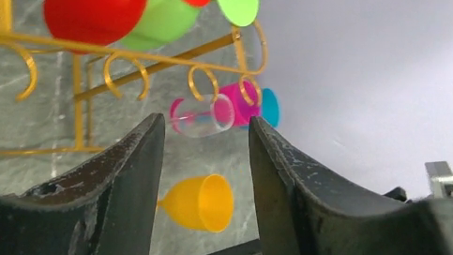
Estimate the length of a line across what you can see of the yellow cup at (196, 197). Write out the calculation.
Physical span ≈ 7.2 cm
Edges: (196, 177), (196, 229)
Apparent span = 229 − 177 = 52 px
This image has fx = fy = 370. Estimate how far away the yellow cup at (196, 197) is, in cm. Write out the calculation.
Depth = focal length × physical span ÷ apparent span = 370 × 7.2 ÷ 52 = 51.2 cm
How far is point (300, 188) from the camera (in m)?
0.077
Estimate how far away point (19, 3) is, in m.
0.542
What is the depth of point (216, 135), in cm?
85.4
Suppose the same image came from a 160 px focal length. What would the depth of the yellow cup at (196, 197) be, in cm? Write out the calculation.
Depth = focal length × physical span ÷ apparent span = 160 × 7.2 ÷ 52 = 22.2 cm
